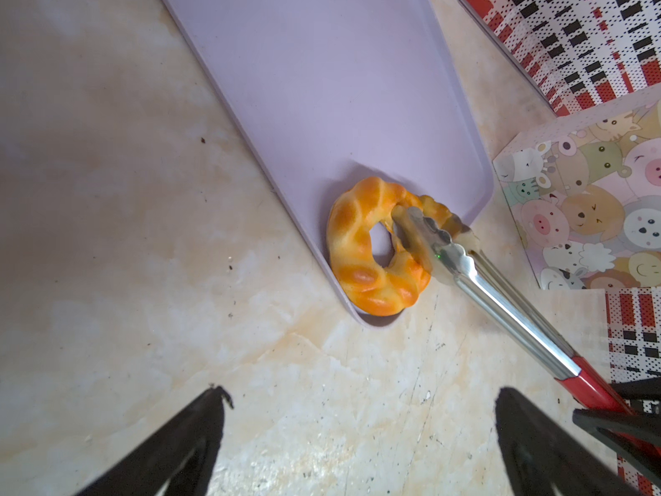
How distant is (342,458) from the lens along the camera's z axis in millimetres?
210

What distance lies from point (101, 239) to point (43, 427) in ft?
0.263

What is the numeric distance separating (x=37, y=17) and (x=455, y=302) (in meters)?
0.354

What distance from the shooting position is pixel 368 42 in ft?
0.859

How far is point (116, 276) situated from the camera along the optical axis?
6.12 inches

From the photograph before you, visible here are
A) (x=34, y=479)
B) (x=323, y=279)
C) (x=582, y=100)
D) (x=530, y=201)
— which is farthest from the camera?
(x=582, y=100)

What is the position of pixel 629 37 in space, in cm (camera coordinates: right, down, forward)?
(50.2, -33.1, 41.5)

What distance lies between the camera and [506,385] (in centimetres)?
33.5

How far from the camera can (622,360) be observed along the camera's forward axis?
0.588 metres

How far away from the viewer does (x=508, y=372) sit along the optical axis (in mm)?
339

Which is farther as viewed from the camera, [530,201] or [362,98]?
[530,201]

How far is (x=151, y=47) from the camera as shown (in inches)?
6.78

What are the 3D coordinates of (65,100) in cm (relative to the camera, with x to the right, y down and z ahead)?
(-12.9, -6.8, 15.2)

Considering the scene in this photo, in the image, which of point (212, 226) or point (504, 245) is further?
point (504, 245)

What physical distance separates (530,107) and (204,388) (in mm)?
592

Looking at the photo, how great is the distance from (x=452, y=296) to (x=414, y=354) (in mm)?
79

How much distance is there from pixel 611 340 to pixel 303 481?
31.94 inches

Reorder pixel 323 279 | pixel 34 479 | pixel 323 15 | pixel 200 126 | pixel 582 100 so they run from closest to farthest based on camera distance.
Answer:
pixel 34 479 → pixel 200 126 → pixel 323 279 → pixel 323 15 → pixel 582 100

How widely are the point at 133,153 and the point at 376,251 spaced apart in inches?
6.85

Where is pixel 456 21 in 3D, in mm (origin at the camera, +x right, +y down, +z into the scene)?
(167, -279, 351)

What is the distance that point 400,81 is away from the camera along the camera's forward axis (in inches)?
11.08

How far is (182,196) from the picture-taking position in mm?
173

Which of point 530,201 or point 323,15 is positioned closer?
point 323,15
